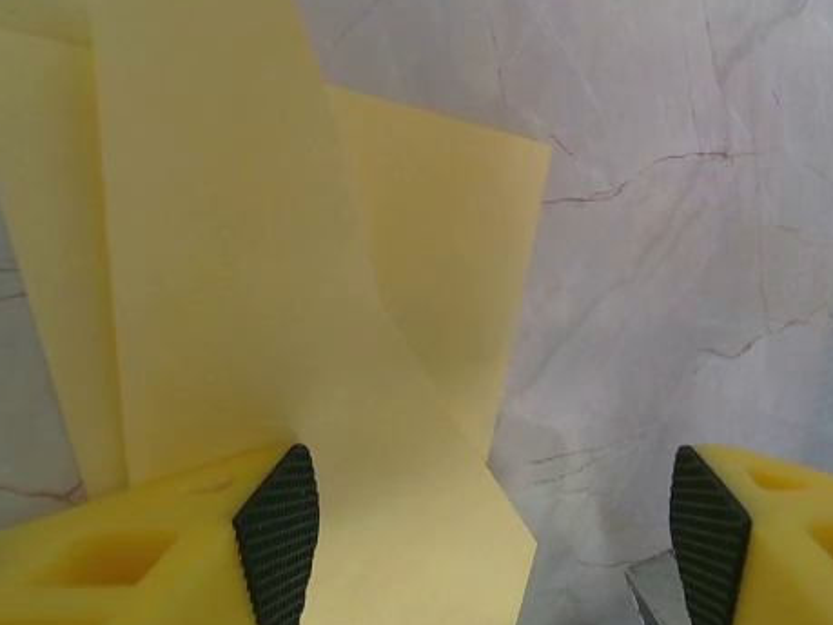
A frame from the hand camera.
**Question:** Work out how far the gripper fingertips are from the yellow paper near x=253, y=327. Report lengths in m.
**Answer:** 0.036 m.

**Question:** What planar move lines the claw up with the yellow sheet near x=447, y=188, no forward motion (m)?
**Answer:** 0.006 m to the left / 0.031 m up.

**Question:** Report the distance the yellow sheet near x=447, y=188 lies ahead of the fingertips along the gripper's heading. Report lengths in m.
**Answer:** 0.026 m.

